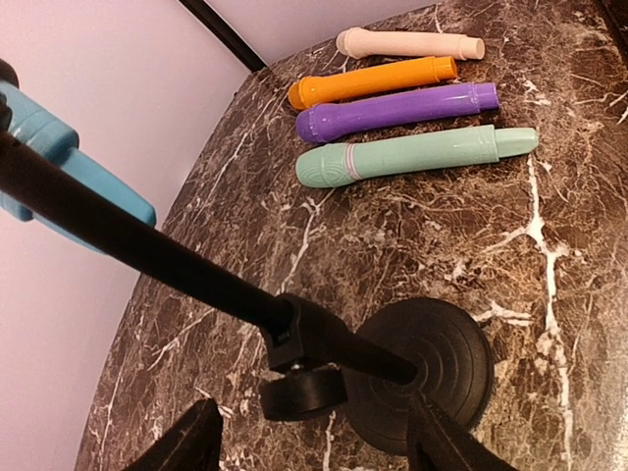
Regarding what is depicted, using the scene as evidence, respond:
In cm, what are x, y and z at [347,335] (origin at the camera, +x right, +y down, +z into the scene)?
(1.7, 4.1, 13.5)

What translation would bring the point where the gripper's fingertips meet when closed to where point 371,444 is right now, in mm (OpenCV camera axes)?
(42, 86, 102)

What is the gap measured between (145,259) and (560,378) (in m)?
0.22

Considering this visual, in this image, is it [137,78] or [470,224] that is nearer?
[470,224]

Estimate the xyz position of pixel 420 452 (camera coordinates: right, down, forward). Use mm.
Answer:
(34, 65, 83)

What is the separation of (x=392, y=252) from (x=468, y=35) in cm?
31.1

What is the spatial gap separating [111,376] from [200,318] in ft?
0.84

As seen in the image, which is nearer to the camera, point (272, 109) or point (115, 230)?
point (115, 230)

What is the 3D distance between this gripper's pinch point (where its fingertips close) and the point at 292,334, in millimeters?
28

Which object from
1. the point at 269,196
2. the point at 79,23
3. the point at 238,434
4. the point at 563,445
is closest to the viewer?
the point at 563,445

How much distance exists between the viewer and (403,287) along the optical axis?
253 mm

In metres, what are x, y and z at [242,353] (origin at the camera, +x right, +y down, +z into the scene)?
(-0.063, 0.117, 0.320)

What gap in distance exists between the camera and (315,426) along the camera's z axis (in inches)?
9.30

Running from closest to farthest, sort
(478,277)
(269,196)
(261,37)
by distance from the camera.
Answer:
(478,277), (269,196), (261,37)

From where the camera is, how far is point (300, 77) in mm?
550

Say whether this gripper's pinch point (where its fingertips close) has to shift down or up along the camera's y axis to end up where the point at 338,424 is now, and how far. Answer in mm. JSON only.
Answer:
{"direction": "down", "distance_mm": 88}

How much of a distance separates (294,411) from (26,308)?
23.02 inches

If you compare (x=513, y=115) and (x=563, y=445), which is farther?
(x=513, y=115)

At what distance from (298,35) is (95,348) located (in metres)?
0.78

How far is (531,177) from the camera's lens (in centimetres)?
22.3

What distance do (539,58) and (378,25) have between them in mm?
314

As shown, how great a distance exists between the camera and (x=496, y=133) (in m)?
0.23

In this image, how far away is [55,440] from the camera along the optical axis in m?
0.43

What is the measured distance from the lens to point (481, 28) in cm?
33.5

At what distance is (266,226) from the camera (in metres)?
0.40

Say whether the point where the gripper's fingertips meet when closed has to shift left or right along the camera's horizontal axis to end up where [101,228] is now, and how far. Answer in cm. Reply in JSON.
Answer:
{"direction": "left", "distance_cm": 5.0}

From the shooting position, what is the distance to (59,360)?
1.527ft
